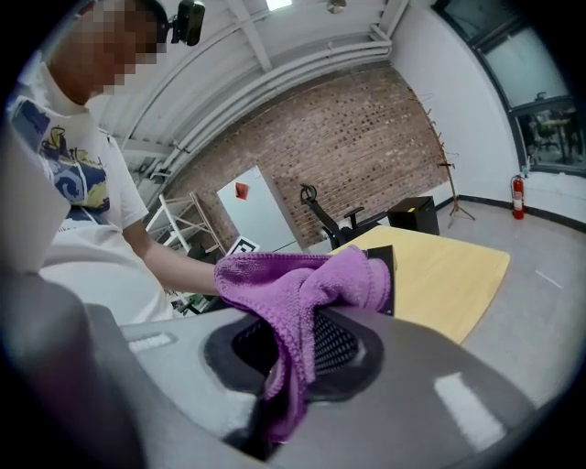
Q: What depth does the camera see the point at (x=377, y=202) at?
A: ~5.6 feet
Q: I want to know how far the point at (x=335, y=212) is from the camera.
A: ~5.9 feet
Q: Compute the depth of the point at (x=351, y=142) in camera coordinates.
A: ~5.0 feet
